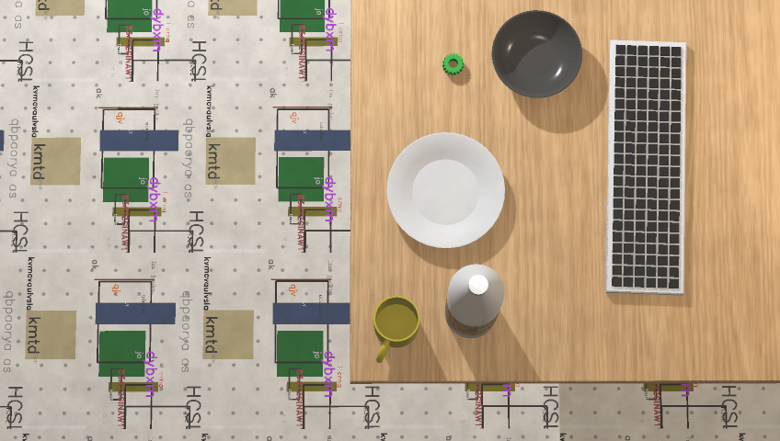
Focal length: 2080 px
Operator: For this image, determine the depth of the plate at (445,190).
Robot: 11.5 feet
Operator: How far apart, point to point, are the gear at (452,59) and the bottle at (474,300)?
Robot: 1.7 feet
Operator: distance camera the bowl at (536,53)
Robot: 11.6 feet
